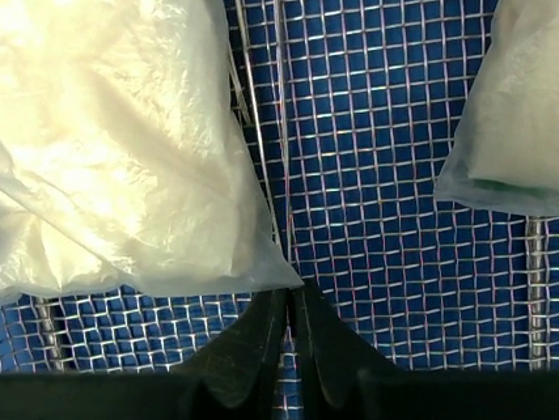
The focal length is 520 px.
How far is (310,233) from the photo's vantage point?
0.472 ft

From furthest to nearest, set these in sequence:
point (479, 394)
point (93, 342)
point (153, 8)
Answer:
point (93, 342)
point (153, 8)
point (479, 394)

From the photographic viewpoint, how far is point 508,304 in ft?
0.47

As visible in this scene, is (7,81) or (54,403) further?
(7,81)

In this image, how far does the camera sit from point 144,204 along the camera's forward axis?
0.381 ft

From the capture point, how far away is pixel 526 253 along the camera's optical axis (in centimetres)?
13.9

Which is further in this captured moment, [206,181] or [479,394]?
[206,181]

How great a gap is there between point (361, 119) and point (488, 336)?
0.239 feet

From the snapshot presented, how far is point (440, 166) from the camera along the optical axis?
136 millimetres

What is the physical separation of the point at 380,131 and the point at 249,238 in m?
0.04

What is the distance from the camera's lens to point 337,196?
0.14 meters

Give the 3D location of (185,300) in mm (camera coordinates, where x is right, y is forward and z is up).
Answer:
(-28, 155, -27)

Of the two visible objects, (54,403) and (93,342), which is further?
(93,342)

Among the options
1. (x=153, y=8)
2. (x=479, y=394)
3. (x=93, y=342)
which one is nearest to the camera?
(x=479, y=394)

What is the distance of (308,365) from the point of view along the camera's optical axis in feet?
0.27

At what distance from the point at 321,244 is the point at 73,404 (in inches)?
4.52

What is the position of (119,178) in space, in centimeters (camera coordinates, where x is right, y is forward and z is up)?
(-3.5, 11.4, 0.7)

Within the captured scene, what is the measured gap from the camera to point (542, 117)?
11.0 cm

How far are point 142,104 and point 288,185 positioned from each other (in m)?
0.04

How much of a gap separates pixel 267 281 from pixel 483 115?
0.07 meters

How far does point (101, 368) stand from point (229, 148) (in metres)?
0.09

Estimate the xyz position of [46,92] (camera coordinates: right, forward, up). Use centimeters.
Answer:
(-4.9, 10.9, 2.5)

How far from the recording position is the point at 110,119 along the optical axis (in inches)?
4.38
